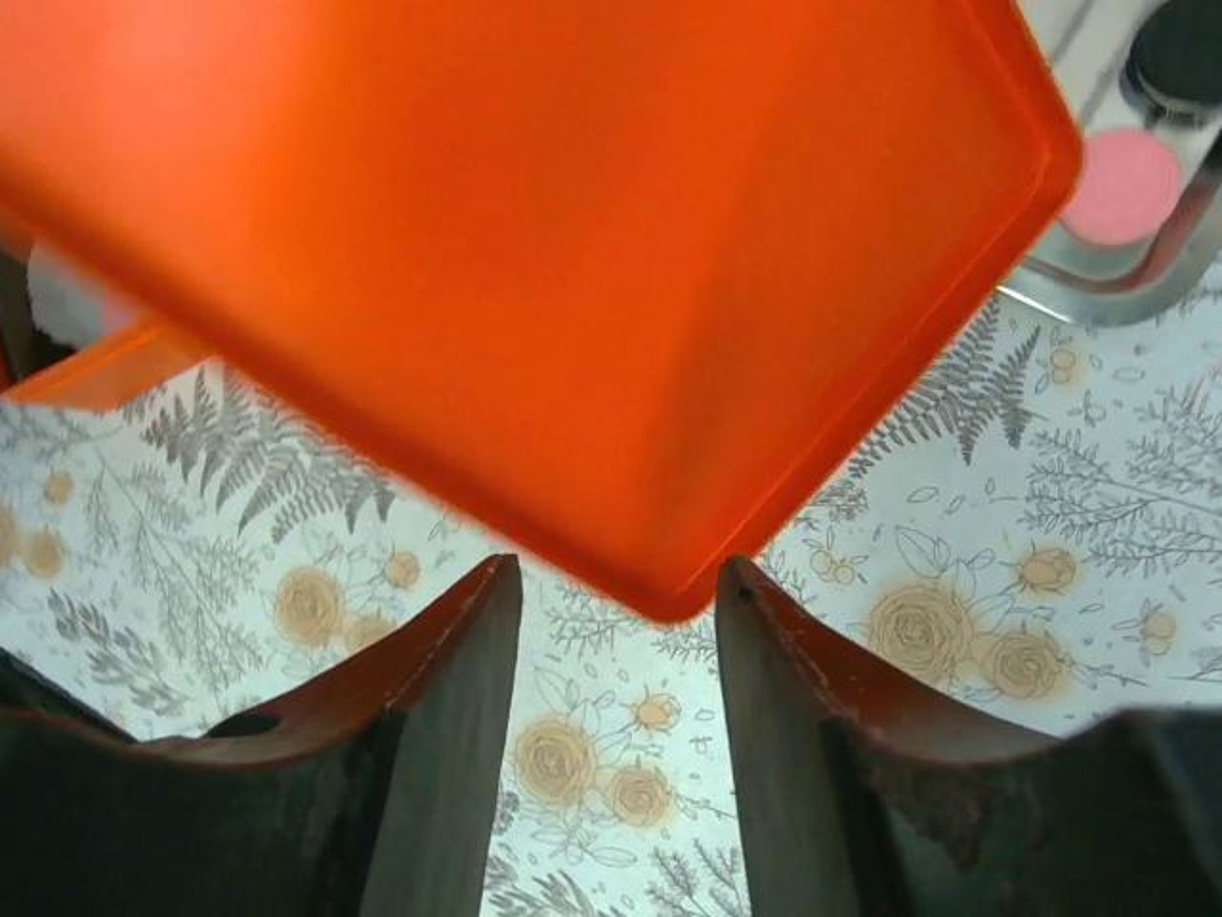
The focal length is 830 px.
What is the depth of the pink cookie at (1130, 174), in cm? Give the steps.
Actual span ≈ 4.5 cm
Endpoints: (1107, 244), (1145, 130)
Span in the image = √((1145 - 1107)² + (244 - 130)²) = 120 px
Distance = focal length × actual span / span in the image = 830 × 4.5 / 120 = 31.1 cm
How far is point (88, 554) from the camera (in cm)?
45.3
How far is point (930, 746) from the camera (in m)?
0.065
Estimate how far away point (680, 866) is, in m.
0.363
